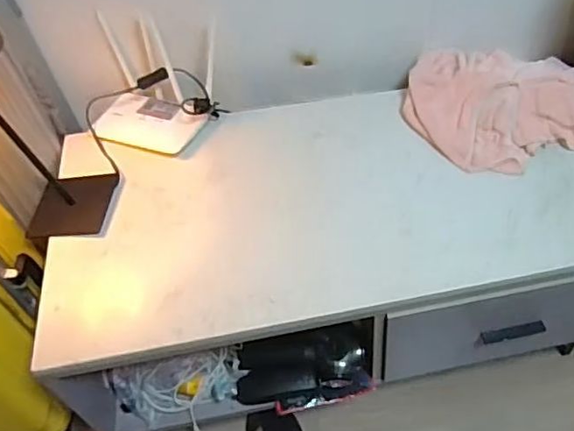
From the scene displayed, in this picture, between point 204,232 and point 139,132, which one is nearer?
point 204,232

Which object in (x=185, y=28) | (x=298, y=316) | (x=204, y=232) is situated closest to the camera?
(x=298, y=316)

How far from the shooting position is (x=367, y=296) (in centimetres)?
88.4

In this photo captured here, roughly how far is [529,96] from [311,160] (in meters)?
0.444

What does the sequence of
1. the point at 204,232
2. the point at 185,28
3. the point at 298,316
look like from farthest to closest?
the point at 185,28, the point at 204,232, the point at 298,316

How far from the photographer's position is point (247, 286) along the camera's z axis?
2.959 ft

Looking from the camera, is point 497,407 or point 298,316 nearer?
point 298,316

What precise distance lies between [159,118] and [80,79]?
175 millimetres

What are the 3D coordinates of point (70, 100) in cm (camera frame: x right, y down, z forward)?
(-41.7, -22.4, 120.9)

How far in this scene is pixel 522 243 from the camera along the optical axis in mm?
909

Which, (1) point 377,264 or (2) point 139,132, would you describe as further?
(2) point 139,132

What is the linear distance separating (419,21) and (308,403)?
2.529ft

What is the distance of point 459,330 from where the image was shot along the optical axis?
1.009m

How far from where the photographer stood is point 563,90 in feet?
3.300

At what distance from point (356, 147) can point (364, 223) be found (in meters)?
0.181

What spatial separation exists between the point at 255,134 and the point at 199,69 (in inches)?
6.32

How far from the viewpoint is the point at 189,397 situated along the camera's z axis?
106.0 centimetres

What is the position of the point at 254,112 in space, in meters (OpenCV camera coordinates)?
(-0.061, -0.209, 1.191)

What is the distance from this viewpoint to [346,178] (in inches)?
40.77

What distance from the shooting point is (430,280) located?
2.919 ft

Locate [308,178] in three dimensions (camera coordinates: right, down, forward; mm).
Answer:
(43, -67, 1042)

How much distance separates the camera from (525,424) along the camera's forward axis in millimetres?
1166

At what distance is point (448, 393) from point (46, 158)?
36.28 inches
